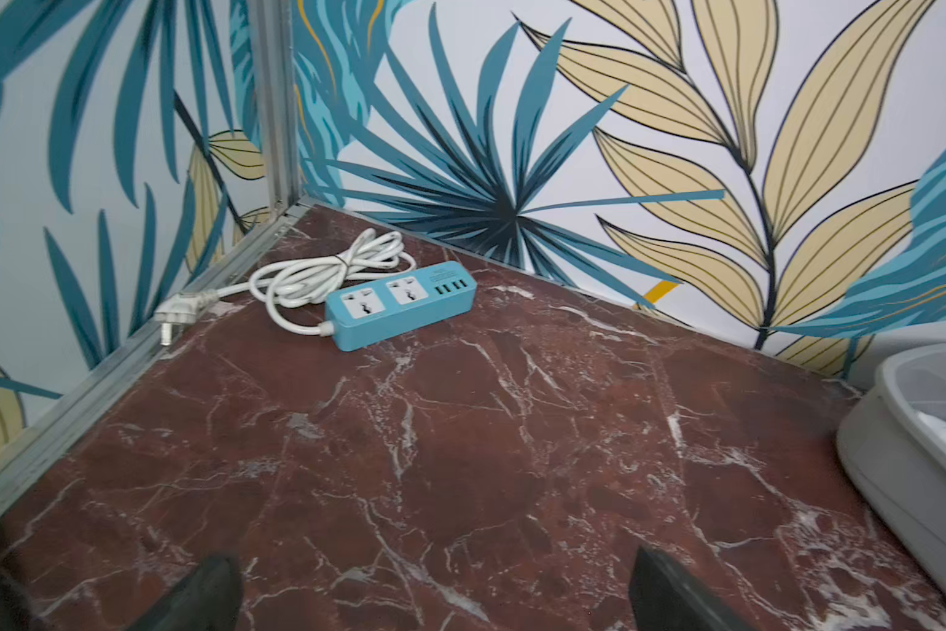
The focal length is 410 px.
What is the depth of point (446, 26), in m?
0.425
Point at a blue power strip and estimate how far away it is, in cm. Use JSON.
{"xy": [371, 311], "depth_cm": 39.3}
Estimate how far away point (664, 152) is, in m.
0.440
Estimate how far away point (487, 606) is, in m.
0.276
